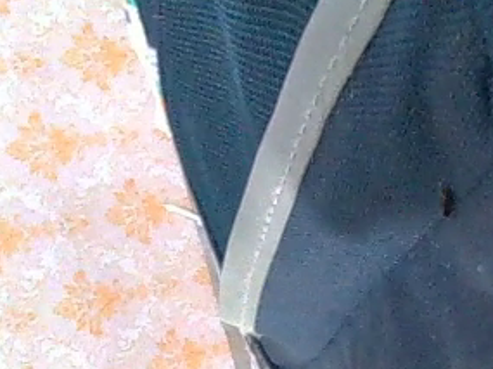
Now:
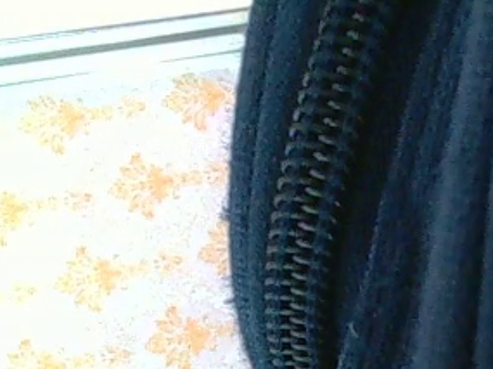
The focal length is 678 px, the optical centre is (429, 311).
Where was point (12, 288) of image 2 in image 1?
out of view
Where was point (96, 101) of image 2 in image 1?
out of view
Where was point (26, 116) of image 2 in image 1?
out of view
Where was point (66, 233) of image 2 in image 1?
out of view
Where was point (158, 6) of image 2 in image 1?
out of view
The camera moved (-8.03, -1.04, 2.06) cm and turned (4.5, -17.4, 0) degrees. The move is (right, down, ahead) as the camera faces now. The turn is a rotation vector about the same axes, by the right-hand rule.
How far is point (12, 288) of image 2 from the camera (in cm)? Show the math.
Same point in image 1: out of view, so can't triangulate
Depth ≈ 57.6 cm
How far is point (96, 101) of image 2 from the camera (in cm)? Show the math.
Same point in image 1: out of view, so can't triangulate
Depth ≈ 60.1 cm
